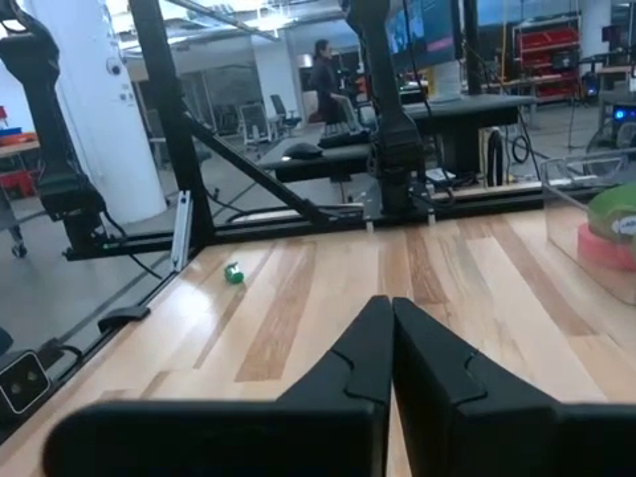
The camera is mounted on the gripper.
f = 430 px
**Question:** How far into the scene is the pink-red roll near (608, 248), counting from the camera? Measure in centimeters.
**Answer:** Depth: 43.0 cm.

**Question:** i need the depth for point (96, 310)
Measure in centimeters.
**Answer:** Roughly 271.7 cm from the viewpoint.

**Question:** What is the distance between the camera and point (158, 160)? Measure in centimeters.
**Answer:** It's 480.0 cm away.

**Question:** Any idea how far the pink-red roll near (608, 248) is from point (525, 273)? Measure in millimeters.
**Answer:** Roughly 99 mm.

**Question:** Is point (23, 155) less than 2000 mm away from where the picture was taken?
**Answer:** No.

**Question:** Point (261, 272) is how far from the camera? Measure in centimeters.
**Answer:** 65.6 cm.

